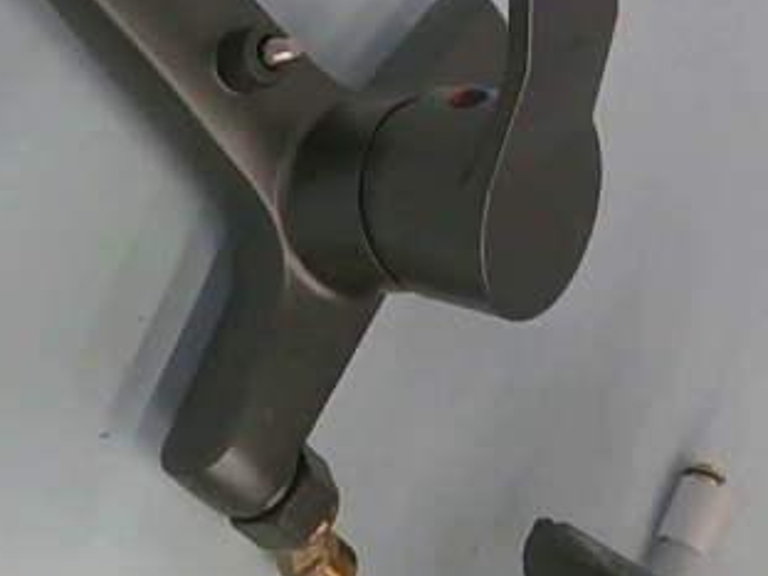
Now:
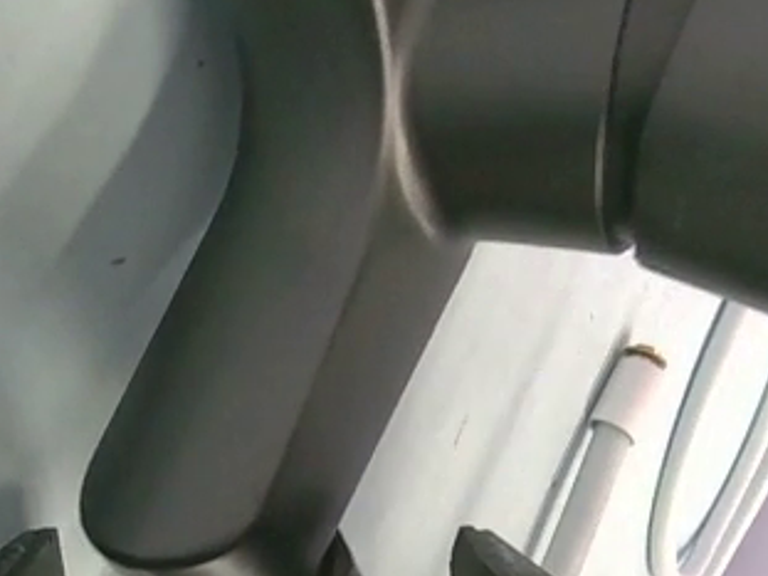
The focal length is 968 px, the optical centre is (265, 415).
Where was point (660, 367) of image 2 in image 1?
[719, 482]
